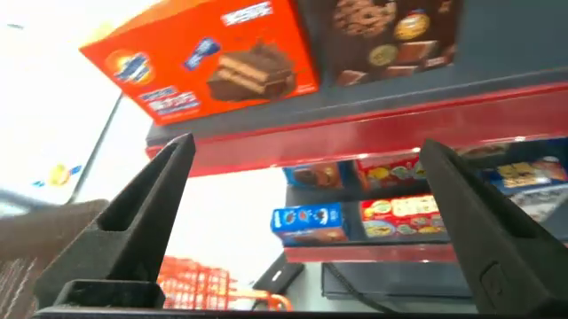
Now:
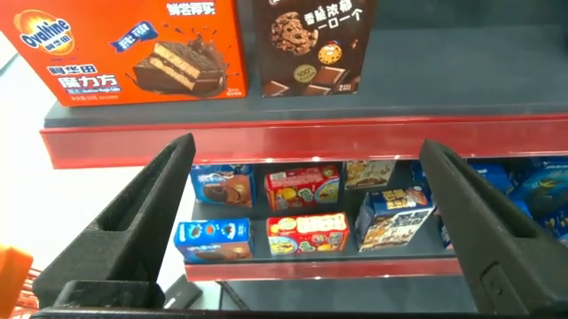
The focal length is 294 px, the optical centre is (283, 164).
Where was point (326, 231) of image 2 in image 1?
[427, 213]
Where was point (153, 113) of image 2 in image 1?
[229, 123]
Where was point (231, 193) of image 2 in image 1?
[320, 176]
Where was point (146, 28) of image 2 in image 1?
[209, 43]
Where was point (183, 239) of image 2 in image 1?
[278, 225]
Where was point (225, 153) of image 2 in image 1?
[302, 153]
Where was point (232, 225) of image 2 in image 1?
[324, 210]
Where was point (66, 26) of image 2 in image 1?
[144, 57]
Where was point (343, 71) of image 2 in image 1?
[429, 43]
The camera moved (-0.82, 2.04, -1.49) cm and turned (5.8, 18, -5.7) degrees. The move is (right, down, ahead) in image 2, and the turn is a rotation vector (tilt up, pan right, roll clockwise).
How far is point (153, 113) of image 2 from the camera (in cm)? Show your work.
In image 1: (229, 123)
Lens distortion: small
With the camera's turn undone = (229, 123) rotated by (-5.8, -18, 5.7) degrees = (129, 140)
Disparity in y = 140 - 113 = 27 px
Pixels from centre = 140 - 164 = -24 px
Depth = (focal length * move down - pixels from centre * move ahead) / disparity = (294 * 2.04 - (-24) * (-1.49)) / 27 = (599.76 - 35.76) / 27 = 564 / 27 = 20.9 cm
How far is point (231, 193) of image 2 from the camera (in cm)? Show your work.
In image 1: (320, 176)
Lens distortion: small
With the camera's turn undone = (320, 176) rotated by (-5.8, -18, 5.7) degrees = (224, 206)
Disparity in y = 206 - 193 = 13 px
Pixels from centre = 206 - 164 = 42 px
Depth = (focal length * move down - pixels from centre * move ahead) / disparity = (294 * 2.04 - 42 * (-1.49)) / 13 = (599.76 - (-62.58)) / 13 = 662.34 / 13 = 50.9 cm
